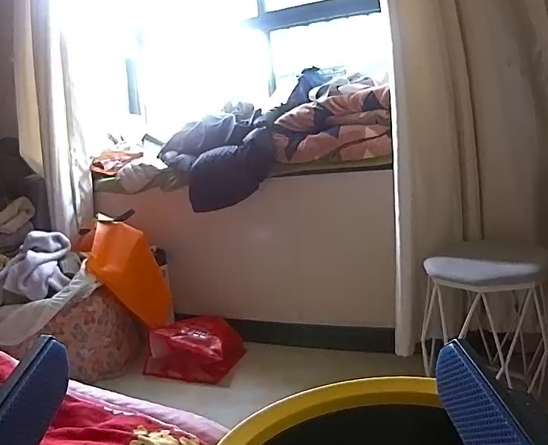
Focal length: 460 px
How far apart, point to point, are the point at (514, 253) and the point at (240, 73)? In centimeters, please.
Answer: 174 centimeters.
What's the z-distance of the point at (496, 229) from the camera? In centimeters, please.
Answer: 122 centimeters.
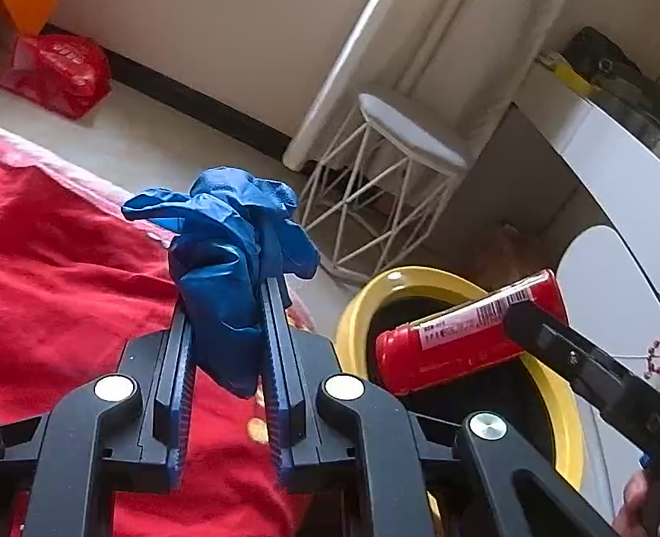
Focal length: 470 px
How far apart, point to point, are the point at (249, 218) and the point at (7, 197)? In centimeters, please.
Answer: 23 centimeters.
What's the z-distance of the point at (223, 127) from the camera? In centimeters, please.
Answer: 148 centimeters.
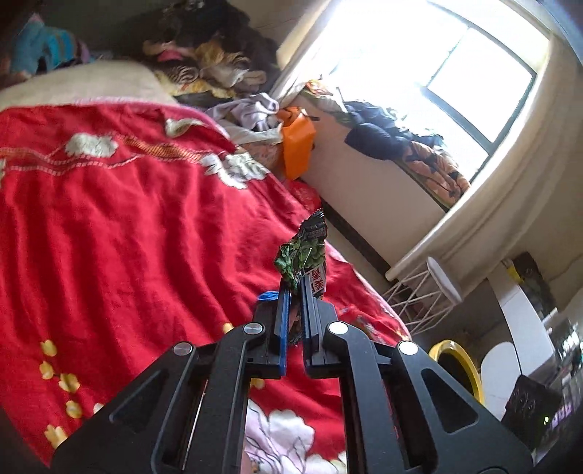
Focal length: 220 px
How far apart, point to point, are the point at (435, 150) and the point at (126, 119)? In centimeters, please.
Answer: 155 centimeters.
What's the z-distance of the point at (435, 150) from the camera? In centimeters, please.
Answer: 117 centimeters.
